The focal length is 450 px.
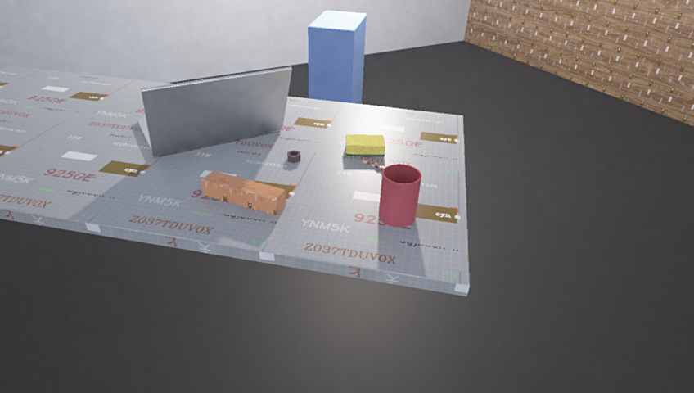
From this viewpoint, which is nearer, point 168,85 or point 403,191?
point 403,191

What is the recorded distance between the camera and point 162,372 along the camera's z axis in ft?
4.64

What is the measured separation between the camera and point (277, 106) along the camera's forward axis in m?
1.15

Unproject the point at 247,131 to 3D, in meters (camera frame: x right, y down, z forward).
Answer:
(-0.261, -0.171, 1.175)

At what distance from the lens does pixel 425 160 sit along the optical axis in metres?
1.13

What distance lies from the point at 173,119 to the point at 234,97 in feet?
0.49

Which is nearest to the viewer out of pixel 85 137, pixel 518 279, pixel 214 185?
pixel 214 185

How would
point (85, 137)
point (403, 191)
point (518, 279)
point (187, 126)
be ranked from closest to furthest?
point (403, 191), point (187, 126), point (85, 137), point (518, 279)

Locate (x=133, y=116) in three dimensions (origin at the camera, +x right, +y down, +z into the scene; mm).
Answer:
(-611, -229, 1285)

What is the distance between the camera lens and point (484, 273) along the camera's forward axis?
183.8 centimetres

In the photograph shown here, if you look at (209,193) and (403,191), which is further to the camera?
(209,193)

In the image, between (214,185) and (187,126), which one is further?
(187,126)

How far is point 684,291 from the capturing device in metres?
1.80

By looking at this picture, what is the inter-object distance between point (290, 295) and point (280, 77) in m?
0.92

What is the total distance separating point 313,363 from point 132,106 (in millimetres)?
984

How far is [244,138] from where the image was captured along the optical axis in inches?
46.87

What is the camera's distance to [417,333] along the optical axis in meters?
1.58

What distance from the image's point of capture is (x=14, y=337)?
4.935 ft

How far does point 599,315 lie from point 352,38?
1.55 meters

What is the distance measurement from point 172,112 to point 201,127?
9.1 centimetres

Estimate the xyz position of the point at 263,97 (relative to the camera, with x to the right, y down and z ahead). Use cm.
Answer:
(-20.7, -24.3, 110.3)

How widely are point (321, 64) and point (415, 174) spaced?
143.9 cm

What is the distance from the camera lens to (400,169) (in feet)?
2.99
